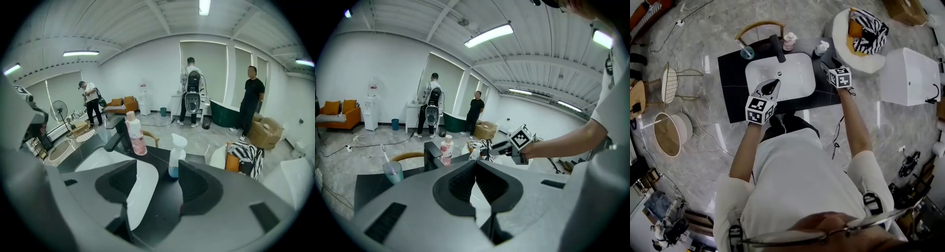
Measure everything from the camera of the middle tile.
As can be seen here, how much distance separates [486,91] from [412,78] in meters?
3.471

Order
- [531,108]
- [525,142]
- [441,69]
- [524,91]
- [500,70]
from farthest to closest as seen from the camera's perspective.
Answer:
[531,108]
[524,91]
[500,70]
[441,69]
[525,142]

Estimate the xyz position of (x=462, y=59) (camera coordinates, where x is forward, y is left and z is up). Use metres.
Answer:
(2.120, 0.389, 2.304)

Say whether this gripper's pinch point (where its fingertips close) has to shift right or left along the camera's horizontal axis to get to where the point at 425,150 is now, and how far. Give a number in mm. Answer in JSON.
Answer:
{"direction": "left", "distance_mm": 207}

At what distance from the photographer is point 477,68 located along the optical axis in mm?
2645

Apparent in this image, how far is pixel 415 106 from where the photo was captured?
1600 millimetres

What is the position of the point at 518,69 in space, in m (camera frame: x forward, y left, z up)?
(1.966, -1.543, 1.916)

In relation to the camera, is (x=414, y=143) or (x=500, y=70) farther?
(x=500, y=70)

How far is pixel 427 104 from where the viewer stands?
151.7cm

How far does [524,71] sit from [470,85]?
2.269 meters

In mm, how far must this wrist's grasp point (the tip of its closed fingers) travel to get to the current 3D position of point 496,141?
3131

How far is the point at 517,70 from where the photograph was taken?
2.037 m

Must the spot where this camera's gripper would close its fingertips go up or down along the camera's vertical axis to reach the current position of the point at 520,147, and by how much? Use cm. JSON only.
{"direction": "down", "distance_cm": 3.5}

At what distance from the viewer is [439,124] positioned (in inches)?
106.97

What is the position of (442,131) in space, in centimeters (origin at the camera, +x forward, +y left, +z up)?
(213.3, 92.0, -20.1)

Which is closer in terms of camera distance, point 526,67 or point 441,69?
point 526,67

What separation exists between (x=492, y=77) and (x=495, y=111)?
7.396 ft

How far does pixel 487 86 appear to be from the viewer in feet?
12.619

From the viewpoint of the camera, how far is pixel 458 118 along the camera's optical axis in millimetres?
2774

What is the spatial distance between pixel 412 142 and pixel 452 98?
2.189 meters

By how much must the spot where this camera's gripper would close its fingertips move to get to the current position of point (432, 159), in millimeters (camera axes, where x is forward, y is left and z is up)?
(160, 180, -89)

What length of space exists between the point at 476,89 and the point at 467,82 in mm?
623

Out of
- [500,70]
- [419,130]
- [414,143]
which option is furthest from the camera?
[500,70]

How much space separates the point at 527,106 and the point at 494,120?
2.294 m

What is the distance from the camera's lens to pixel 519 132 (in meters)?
0.256

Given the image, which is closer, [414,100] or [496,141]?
[414,100]

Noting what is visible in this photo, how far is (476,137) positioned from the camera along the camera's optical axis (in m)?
2.822
